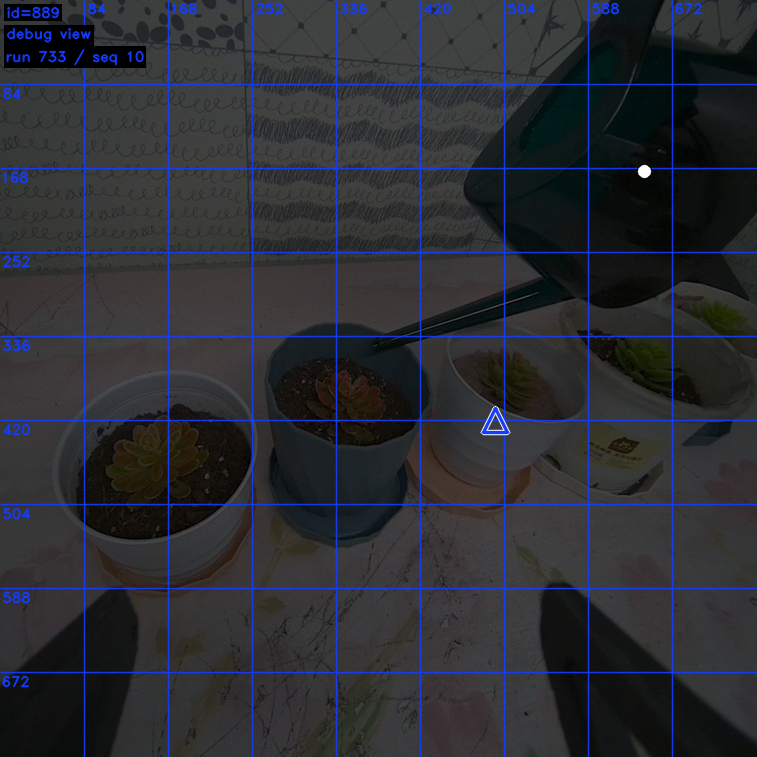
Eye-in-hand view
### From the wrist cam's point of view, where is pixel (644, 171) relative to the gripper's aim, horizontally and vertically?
Right 179 mm, then up 73 mm

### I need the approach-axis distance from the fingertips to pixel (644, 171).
206 mm

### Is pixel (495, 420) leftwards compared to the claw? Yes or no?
No

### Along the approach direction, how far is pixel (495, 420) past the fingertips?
232 mm

